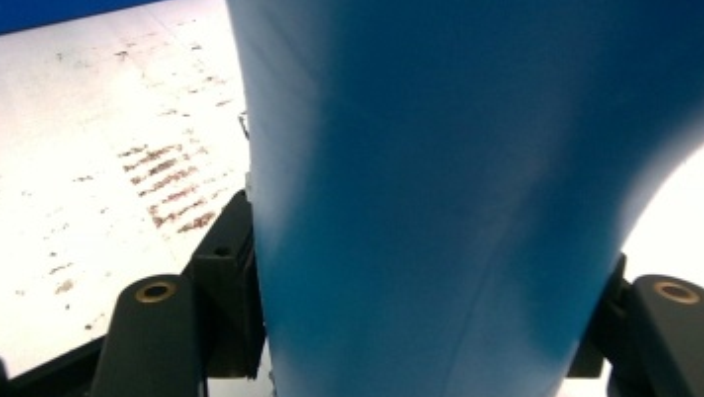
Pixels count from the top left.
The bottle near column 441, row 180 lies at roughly 4.7 centimetres from the camera.
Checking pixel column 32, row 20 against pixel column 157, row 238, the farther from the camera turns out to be pixel column 32, row 20.
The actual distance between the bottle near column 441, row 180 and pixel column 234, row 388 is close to 11.2 centimetres.
